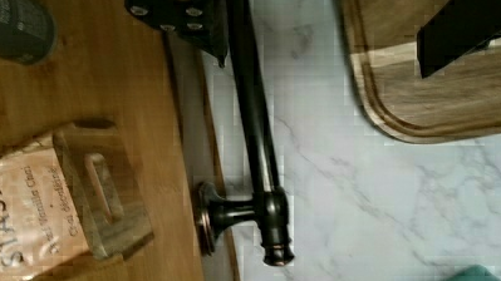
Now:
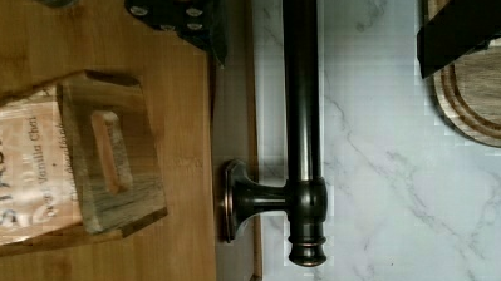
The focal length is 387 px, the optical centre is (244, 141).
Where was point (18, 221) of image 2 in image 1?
[25, 260]
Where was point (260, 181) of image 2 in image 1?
[228, 197]
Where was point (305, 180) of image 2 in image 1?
[268, 191]
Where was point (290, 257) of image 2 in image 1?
[264, 260]
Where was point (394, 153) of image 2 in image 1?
[338, 159]
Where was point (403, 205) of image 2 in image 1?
[352, 202]
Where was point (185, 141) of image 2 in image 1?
[162, 170]
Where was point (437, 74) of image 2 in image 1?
[363, 89]
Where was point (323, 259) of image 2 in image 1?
[292, 257]
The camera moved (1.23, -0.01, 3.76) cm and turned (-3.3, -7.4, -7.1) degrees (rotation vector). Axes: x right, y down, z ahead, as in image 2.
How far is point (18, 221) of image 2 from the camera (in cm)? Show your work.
Same point in image 1: (25, 260)
Lens distortion: small
Corrected for the turn = (25, 260) rotated by (3.3, 7.4, 7.1) degrees = (79, 207)
Parallax in x = 79 − 18 = 61 px
Pixels from centre = 79 − 244 = -165 px
Depth = (focal length × move right − pixels from centre × move ahead) ÷ parallax = (387 × 1.23 − (-165) × 3.76) ÷ 61 = (476.01 − (-620.4)) ÷ 61 = 1096.41 ÷ 61 = 18.0 cm
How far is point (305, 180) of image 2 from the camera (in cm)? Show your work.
Same point in image 1: (268, 191)
Lens distortion: small
Corrected for the turn = (268, 191) rotated by (3.3, 7.4, 7.1) degrees = (313, 175)
Parallax in x = 313 − 305 = 8 px, too small to triangulate
Depth ≈ 24.4 cm
